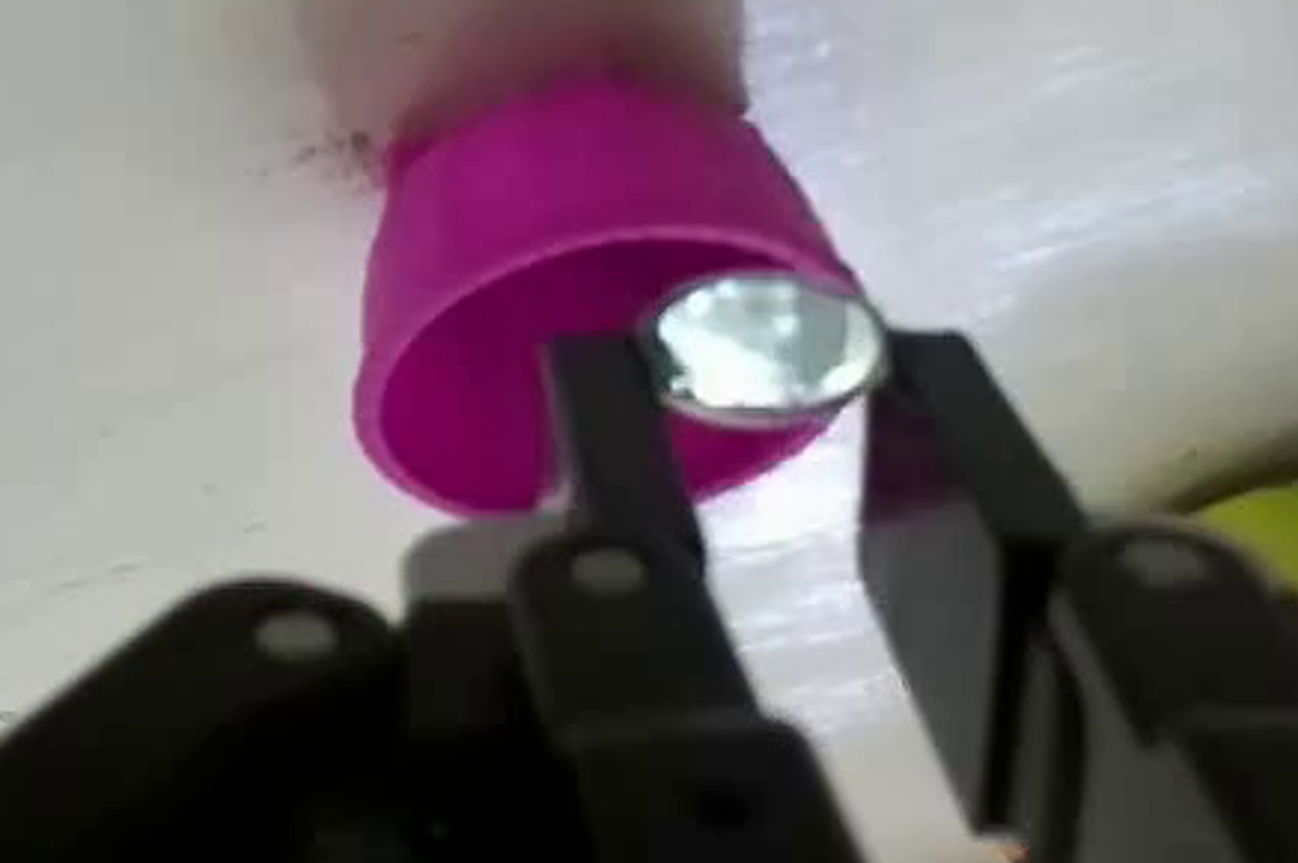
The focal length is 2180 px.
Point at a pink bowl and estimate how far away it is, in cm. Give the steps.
Position in the image: (608, 194)
Endpoints: (354, 409), (750, 129)
Size in the image = sqrt((750 - 354)^2 + (409 - 129)^2) = 485 px
Real size: about 5.4 cm
Depth = focal length * real size / size in the image = 2180 * 5.4 / 485 = 24.3 cm
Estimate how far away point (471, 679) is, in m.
0.13
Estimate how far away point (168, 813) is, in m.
0.10
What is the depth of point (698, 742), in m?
0.10
